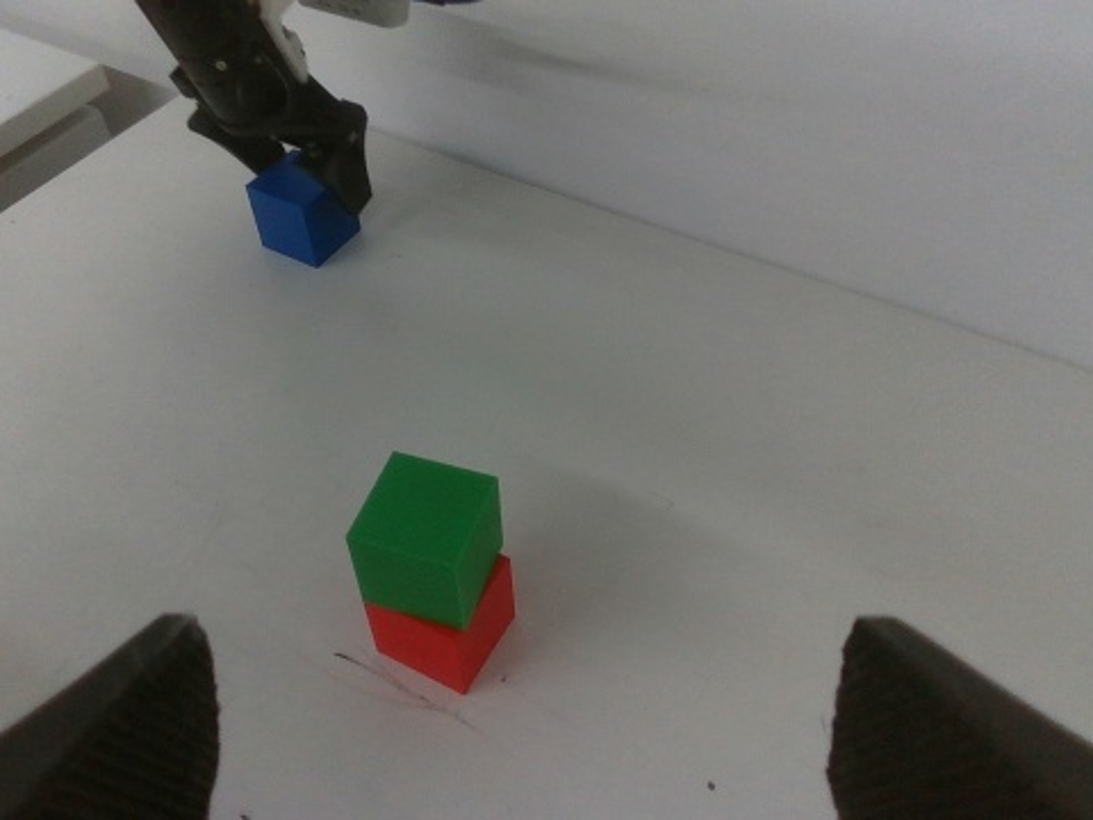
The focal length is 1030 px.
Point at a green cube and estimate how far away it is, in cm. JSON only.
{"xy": [424, 536], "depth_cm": 41.5}
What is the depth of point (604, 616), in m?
0.503
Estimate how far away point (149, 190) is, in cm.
79.2
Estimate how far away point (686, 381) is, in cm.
60.8
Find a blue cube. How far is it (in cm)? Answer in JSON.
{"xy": [308, 226], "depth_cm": 68.3}
